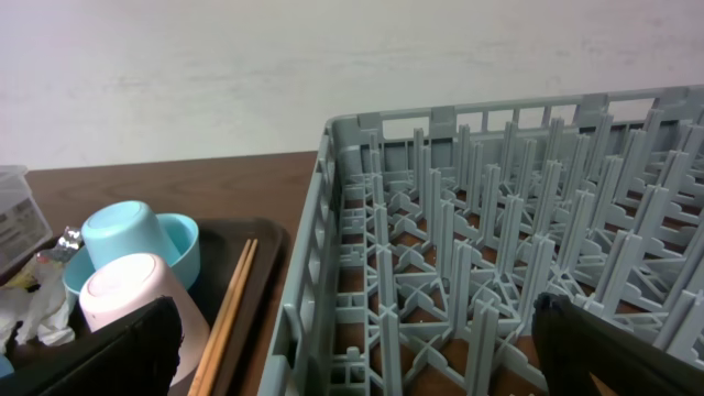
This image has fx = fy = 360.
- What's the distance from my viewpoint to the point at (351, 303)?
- Estimated at 30.2 cm.
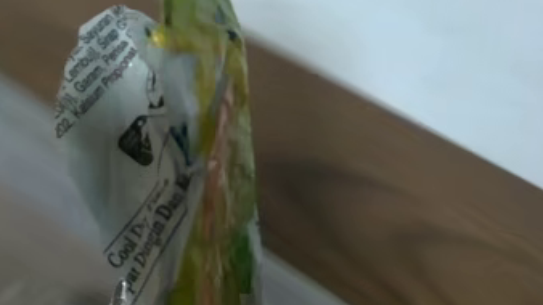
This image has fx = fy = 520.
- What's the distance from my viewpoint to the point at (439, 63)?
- Estimated at 35.5 cm.
